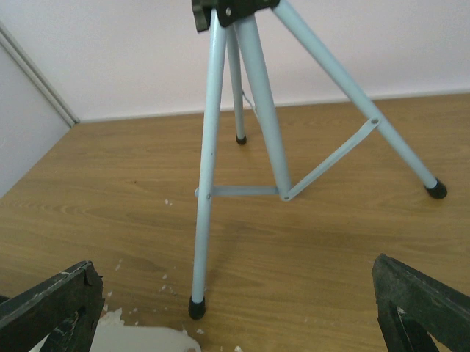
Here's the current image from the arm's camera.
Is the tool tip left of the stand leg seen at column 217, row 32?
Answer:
nope
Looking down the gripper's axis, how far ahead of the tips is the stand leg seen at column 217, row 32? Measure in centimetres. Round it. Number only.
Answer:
17
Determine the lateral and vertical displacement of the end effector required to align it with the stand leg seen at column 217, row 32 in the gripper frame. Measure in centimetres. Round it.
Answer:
1 to the left / 7 up
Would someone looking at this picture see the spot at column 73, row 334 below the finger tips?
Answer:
yep
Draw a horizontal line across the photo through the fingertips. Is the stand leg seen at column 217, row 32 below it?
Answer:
nope
